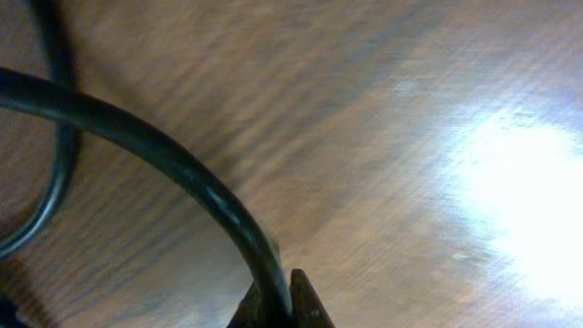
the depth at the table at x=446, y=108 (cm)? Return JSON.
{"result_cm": 9.2}
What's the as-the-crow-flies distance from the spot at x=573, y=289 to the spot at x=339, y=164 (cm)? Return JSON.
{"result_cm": 8.8}
